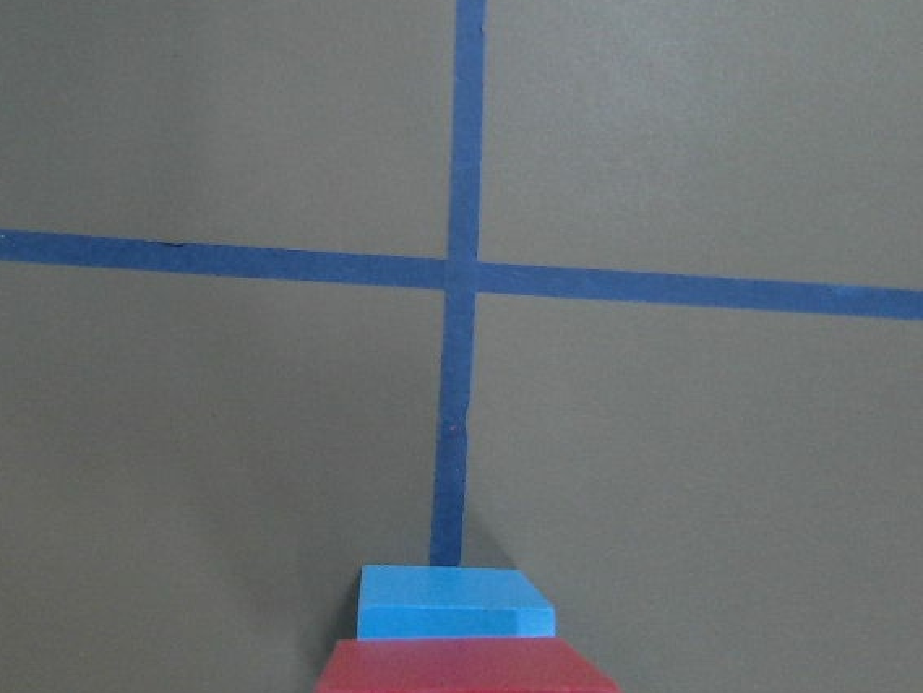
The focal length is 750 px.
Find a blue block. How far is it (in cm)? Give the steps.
Location: (409, 602)
Edge pixels: (359, 602), (549, 602)
Size in pixels = 549 - 359 = 190 px
True size ≈ 4.8 cm
Distance = focal length × true size / size in pixels = 750 × 4.8 / 190 = 18.9 cm
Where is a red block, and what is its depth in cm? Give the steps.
Location: (510, 680)
Edge pixels: (318, 683), (613, 683)
Size in pixels = 613 - 318 = 295 px
True size ≈ 5.3 cm
Distance = focal length × true size / size in pixels = 750 × 5.3 / 295 = 13.5 cm
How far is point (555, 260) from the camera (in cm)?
24.3
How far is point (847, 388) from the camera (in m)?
0.242
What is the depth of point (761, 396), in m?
0.241
